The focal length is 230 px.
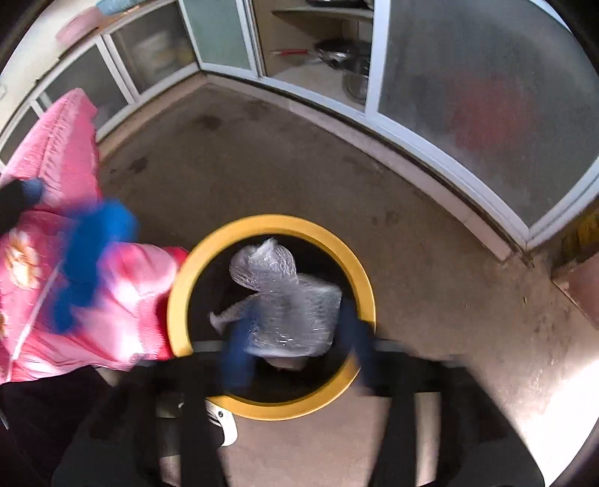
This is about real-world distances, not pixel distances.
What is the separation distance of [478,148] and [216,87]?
1328 mm

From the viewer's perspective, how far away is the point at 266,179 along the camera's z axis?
70.9 cm

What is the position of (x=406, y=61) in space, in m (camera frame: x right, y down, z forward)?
(0.247, -0.421, 0.365)

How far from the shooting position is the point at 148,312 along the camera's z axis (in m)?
0.252

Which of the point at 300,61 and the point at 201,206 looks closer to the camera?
the point at 201,206

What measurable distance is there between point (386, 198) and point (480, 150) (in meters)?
0.320

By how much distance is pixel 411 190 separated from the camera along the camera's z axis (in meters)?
0.649

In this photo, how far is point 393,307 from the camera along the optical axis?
1.691ft

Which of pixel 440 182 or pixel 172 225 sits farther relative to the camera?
pixel 172 225

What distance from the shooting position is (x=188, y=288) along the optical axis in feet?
0.959

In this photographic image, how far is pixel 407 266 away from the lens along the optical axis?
55.3cm

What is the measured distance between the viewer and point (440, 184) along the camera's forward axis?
56.5 centimetres

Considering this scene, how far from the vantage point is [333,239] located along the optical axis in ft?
1.014

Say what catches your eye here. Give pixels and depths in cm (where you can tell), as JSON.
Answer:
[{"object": "grey-brown floor", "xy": [270, 150], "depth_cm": 76.3}, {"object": "pink flowered cloth", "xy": [49, 187]}, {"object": "silvery mesh wrapper", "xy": [288, 300]}]

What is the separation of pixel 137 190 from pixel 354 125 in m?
0.876

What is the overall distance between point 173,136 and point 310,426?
4.031 feet

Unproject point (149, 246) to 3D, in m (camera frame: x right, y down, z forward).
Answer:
(-0.190, 0.004, 0.244)

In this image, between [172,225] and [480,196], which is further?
[172,225]
